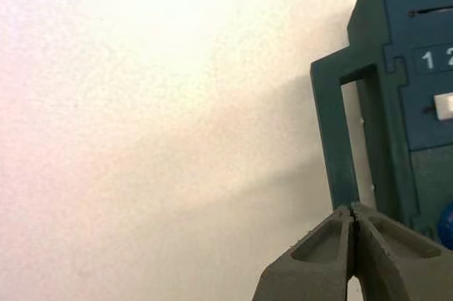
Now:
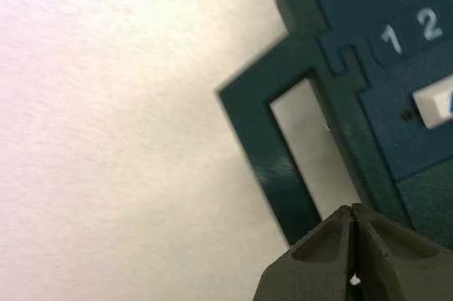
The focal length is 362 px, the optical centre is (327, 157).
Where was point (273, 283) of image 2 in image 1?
on the gripper
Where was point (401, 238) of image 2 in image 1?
on the gripper
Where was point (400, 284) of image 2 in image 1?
on the gripper
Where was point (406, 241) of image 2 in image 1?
on the gripper
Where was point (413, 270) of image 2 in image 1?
on the gripper
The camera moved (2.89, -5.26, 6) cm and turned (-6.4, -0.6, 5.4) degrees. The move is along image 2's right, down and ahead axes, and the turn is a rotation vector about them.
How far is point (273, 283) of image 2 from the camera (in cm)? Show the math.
Match in image 1: it moves with the camera, so can't triangulate
Depth ~ 7.7 cm
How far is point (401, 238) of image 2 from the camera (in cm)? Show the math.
Match in image 1: it moves with the camera, so can't triangulate
Depth ~ 10.2 cm
